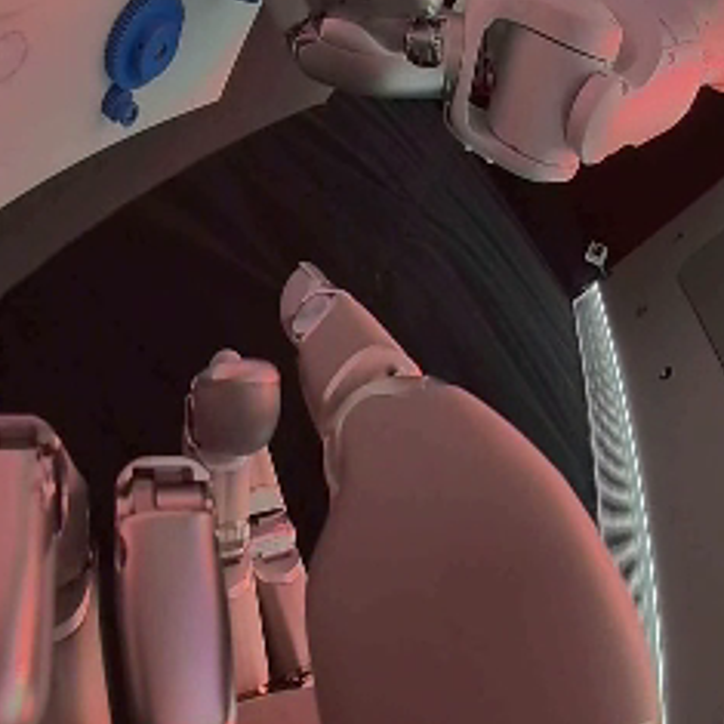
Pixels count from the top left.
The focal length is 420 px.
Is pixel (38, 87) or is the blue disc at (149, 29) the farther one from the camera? the blue disc at (149, 29)
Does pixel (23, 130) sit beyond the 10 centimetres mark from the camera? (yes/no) yes
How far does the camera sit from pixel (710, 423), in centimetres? about 155 centimetres
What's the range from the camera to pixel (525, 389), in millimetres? about 1868 millimetres
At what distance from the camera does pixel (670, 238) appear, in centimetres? about 253 centimetres
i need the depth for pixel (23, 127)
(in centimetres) about 18 centimetres
